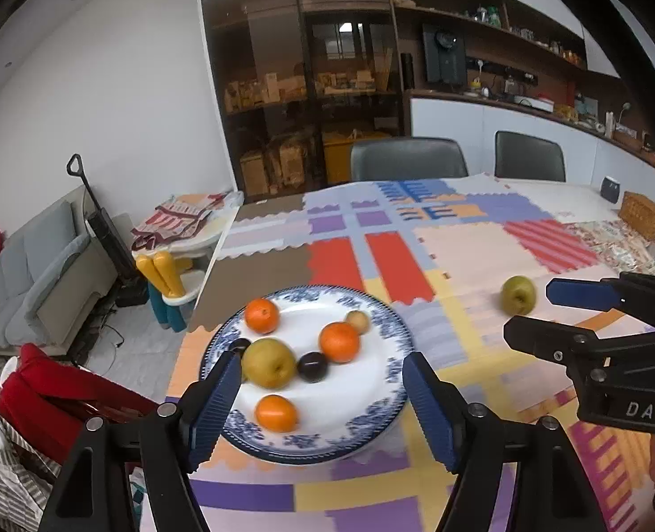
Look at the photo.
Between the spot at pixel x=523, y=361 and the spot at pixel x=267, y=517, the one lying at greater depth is the spot at pixel x=523, y=361.
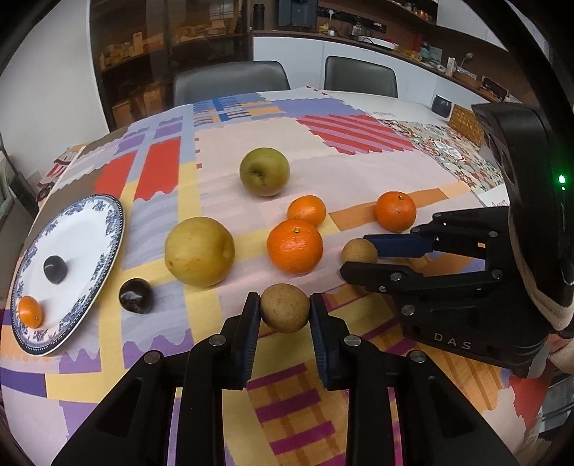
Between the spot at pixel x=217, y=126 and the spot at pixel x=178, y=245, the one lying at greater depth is the spot at pixel x=217, y=126.
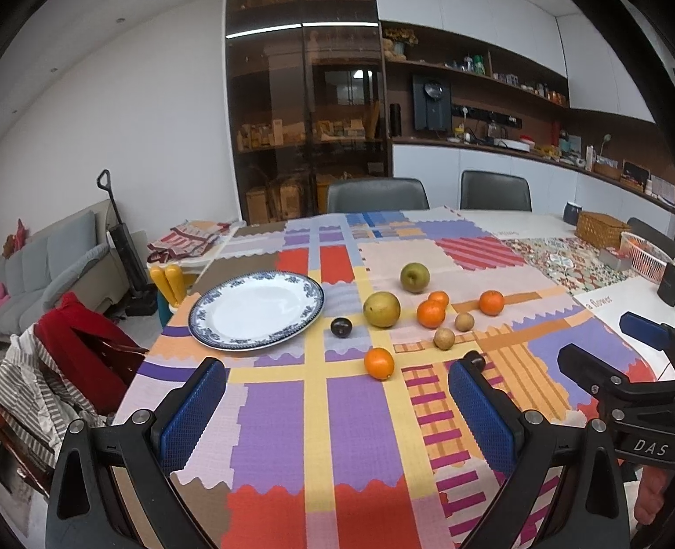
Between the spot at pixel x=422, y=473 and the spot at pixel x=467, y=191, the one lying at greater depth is the spot at pixel x=467, y=191.
